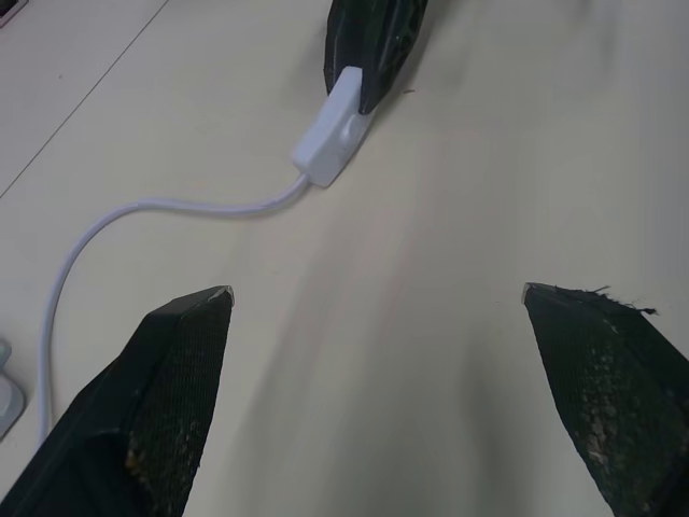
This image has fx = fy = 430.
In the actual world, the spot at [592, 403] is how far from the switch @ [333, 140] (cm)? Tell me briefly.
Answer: From the spot at [592, 403] to the switch @ [333, 140] it is 15.8 centimeters.
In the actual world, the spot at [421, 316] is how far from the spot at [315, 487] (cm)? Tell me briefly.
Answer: From the spot at [421, 316] to the spot at [315, 487] it is 7.7 centimeters.
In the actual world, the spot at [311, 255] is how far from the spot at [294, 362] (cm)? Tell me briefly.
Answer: From the spot at [311, 255] to the spot at [294, 362] it is 5.1 centimeters.
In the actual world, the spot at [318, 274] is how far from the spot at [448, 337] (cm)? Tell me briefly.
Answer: From the spot at [318, 274] to the spot at [448, 337] it is 6.5 centimeters.
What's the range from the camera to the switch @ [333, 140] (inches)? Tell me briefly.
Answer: From the viewpoint of this photo, the switch @ [333, 140] is 7.9 inches away.
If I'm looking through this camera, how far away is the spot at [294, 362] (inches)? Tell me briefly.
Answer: Relative to the camera, the spot at [294, 362] sits at a depth of 7.2 inches.
